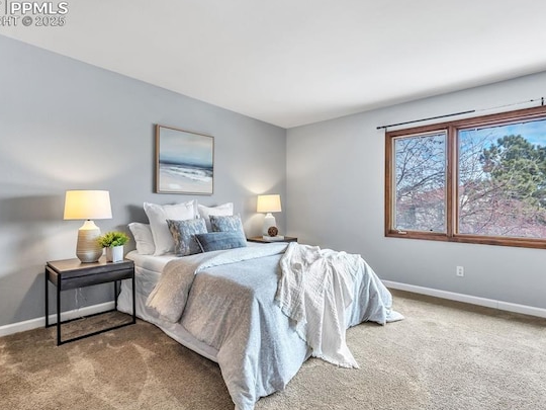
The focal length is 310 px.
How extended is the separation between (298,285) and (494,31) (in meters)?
2.51

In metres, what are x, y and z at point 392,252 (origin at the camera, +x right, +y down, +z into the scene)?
(1.61, 0.64, 4.22)

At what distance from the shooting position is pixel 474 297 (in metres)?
3.59

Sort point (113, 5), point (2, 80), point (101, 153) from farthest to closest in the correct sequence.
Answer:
point (101, 153) → point (2, 80) → point (113, 5)

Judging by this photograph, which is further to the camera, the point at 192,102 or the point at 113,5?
the point at 192,102

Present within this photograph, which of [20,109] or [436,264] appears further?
[436,264]

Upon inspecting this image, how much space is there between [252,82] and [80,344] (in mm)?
2986

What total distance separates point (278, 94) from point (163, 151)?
1561mm

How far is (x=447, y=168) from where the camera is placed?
3.84m

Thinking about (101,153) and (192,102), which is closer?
(101,153)

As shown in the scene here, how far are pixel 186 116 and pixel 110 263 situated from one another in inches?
82.1

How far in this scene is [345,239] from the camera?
15.3 feet

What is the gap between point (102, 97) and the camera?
3133 millimetres

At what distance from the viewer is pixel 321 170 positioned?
4939 mm

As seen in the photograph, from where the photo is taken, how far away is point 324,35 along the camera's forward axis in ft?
8.36

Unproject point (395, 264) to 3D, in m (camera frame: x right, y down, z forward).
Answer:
(1.64, 0.80, 4.19)

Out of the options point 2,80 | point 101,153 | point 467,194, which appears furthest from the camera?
point 467,194

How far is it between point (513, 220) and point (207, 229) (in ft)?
11.2

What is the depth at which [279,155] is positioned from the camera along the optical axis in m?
5.29

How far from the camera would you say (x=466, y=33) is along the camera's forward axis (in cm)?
252

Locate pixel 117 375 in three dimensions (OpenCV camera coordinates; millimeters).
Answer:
(-1015, 1109, 1989)

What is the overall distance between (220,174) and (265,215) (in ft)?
3.52

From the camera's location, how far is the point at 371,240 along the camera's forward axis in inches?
173
